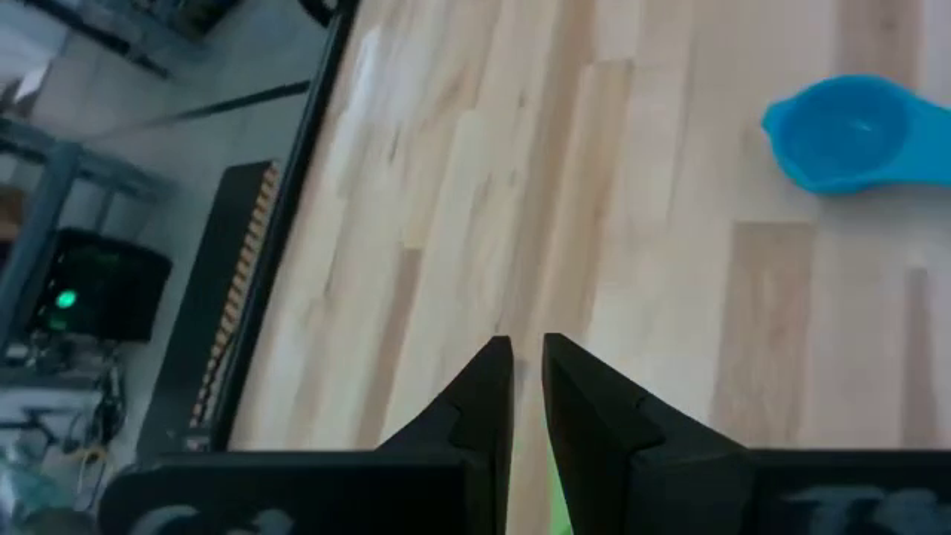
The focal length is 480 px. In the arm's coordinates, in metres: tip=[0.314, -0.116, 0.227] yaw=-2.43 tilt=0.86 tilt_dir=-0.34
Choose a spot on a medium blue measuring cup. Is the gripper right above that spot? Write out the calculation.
Medium blue measuring cup: at (859, 135)
Going straight down, the gripper lands at: (689, 420)
Gap right in the image ≈ 0.122 m
Gap up in the image ≈ 0.156 m
Image right, in the arm's axes = (cos(yaw), sin(yaw)) = (cos(-2.43), sin(-2.43)) = (-0.757, -0.653)
Image up, in the arm's axes = (-sin(yaw), cos(yaw)) = (0.653, -0.757)
Move = gap right × image right + gap up × image up = 0.122 × (-0.757, -0.653) + 0.156 × (0.653, -0.757) = (0.010, -0.198) m
Target = tip + move = (0.314, -0.116) + (0.010, -0.198) = (0.324, -0.314) m
Length of the move = √(0.010² + (-0.198)²) = 0.198 m
Lined up (within 0.02 m)? 0.198 ≥ 0.02, so no
